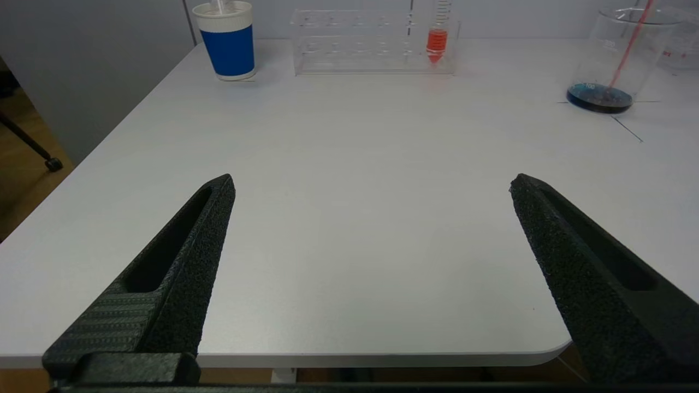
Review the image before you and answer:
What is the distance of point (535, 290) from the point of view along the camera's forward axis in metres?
0.241

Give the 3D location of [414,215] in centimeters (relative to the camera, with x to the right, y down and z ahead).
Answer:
(5.8, 1.8, 30.0)

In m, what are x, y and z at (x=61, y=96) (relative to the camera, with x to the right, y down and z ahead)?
(-0.652, -0.224, 0.801)

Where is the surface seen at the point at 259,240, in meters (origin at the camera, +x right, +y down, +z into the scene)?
(-0.069, 0.037, 0.280)

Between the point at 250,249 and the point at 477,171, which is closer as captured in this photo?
the point at 250,249

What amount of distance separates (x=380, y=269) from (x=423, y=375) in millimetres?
74

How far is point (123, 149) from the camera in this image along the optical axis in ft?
1.266

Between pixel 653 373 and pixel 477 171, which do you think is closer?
pixel 653 373

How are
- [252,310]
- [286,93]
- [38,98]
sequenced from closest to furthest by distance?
[252,310]
[286,93]
[38,98]

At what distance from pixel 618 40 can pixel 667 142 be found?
124mm

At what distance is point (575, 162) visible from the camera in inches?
13.90

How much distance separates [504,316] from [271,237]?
17.8 centimetres

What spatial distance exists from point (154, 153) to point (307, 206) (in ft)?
0.634

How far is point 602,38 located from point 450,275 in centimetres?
35.4

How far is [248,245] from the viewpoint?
0.277m

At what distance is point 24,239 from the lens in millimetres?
285

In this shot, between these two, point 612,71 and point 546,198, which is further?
point 612,71

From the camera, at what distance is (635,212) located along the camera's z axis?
298 mm

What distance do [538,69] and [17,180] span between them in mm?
2198

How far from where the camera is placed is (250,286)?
0.815 ft

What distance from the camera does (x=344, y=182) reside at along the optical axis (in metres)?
0.334

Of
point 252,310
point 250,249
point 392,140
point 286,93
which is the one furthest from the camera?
point 286,93

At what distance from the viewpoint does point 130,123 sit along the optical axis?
432mm
